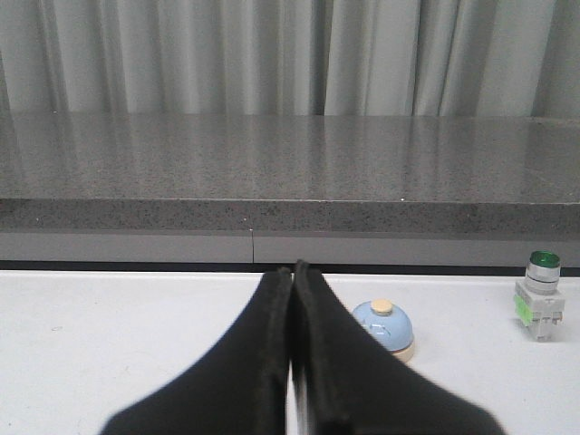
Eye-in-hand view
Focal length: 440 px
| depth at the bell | 39.5 cm |
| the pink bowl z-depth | can't see any pink bowl |
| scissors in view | NO |
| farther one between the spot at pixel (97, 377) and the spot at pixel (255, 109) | the spot at pixel (255, 109) |
